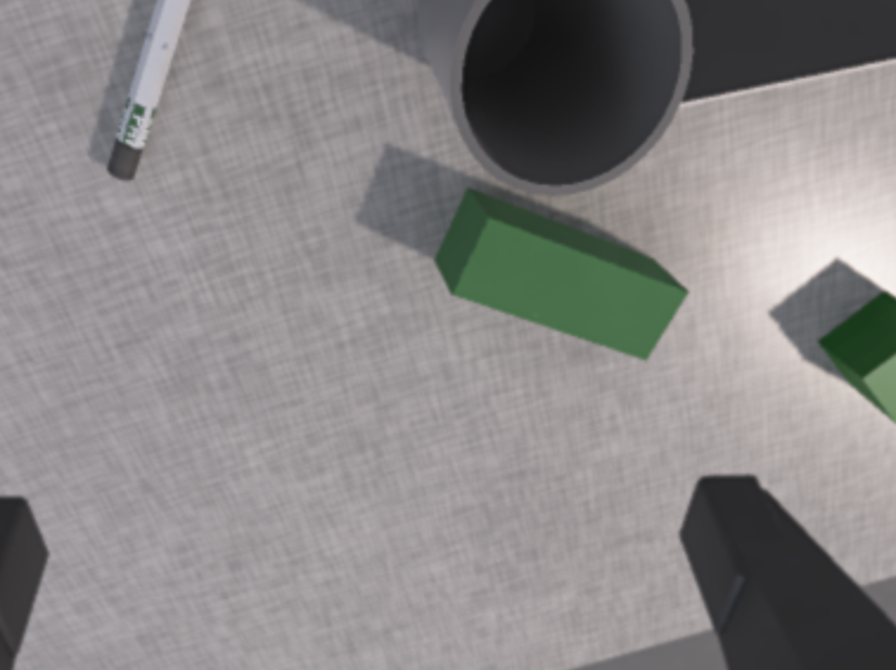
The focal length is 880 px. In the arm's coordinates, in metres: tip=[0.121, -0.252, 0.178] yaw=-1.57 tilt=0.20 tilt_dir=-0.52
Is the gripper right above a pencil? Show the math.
Pencil: pixel (169, 10)
Spot straight below the gripper: (276, 65)
Gap right in the picture ≈ -0.036 m
Gap up in the picture ≈ 0.021 m
Picture right, in the arm's axes = (cos(yaw), sin(yaw)) = (cos(-1.57), sin(-1.57)) = (0.001, -1.000)
Picture up, in the arm's axes = (-sin(yaw), cos(yaw)) = (1.000, 0.001)
Move = gap right × picture right + gap up × picture up = -0.036 × (0.001, -1.000) + 0.021 × (1.000, 0.001) = (0.021, 0.036) m
New position = tip + move = (0.121, -0.252) + (0.021, 0.036) = (0.142, -0.216) m
Length of the move = √(0.021² + 0.036²) = 0.042 m
Lined up (within 0.02 m)? 0.042 ≥ 0.02, so no
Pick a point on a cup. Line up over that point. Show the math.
Cup: pixel (558, 55)
Spot straight below the gripper: (276, 65)
Gap right in the picture ≈ 0.097 m
Gap up in the picture ≈ 0.005 m
Picture right, in the arm's axes = (cos(yaw), sin(yaw)) = (cos(-1.57), sin(-1.57)) = (0.001, -1.000)
Picture up, in the arm's axes = (-sin(yaw), cos(yaw)) = (1.000, 0.001)
Move = gap right × picture right + gap up × picture up = 0.097 × (0.001, -1.000) + 0.005 × (1.000, 0.001) = (0.005, -0.097) m
New position = tip + move = (0.121, -0.252) + (0.005, -0.097) = (0.126, -0.349) m
Length of the move = √(0.005² + (-0.097)²) = 0.097 m
Lined up to begin with (within 0.02 m)? 0.097 ≥ 0.02, so no
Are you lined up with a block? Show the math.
Block: pixel (558, 275)
Spot straight below the gripper: (276, 65)
Gap right in the picture ≈ 0.103 m
Gap up in the picture ≈ -0.076 m
Picture right, in the arm's axes = (cos(yaw), sin(yaw)) = (cos(-1.57), sin(-1.57)) = (0.001, -1.000)
Picture up, in the arm's axes = (-sin(yaw), cos(yaw)) = (1.000, 0.001)
Move = gap right × picture right + gap up × picture up = 0.103 × (0.001, -1.000) + (-0.076) × (1.000, 0.001) = (-0.076, -0.103) m
New position = tip + move = (0.121, -0.252) + (-0.076, -0.103) = (0.045, -0.355) m
Length of the move = √((-0.076)² + (-0.103)²) = 0.128 m
Lined up (within 0.02 m)? 0.128 ≥ 0.02, so no
